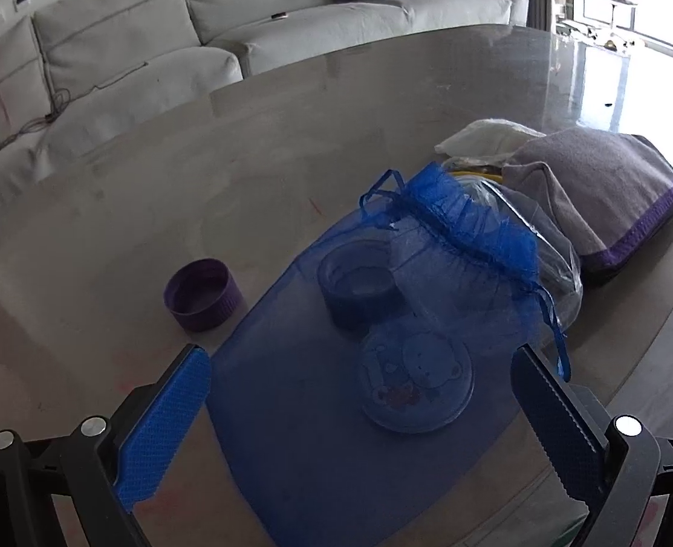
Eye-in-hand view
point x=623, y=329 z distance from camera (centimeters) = 16.8
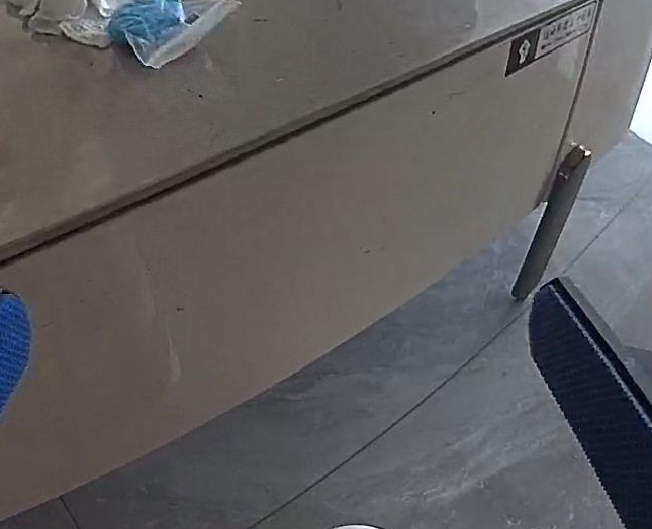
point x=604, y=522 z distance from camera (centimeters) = 53.7
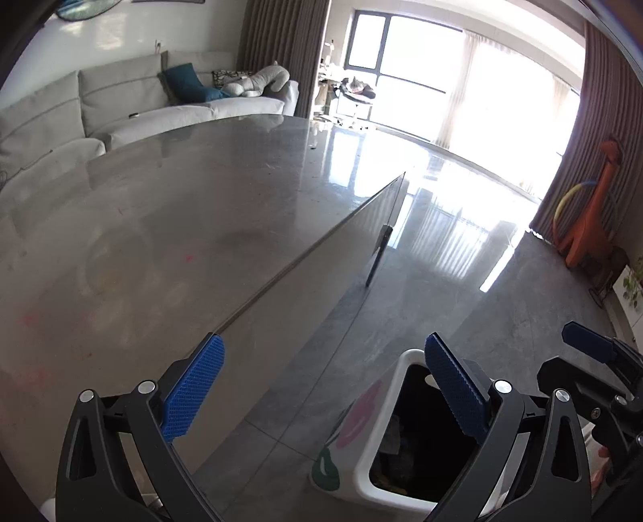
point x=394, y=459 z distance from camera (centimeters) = 36.2
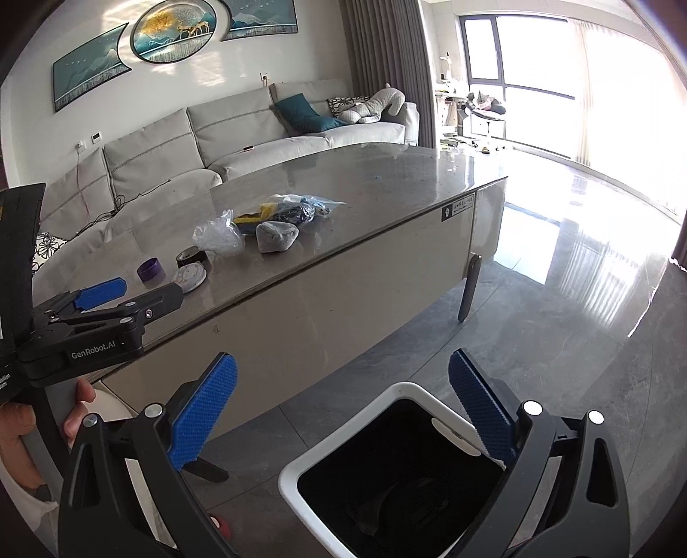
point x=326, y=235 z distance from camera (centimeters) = 35.9
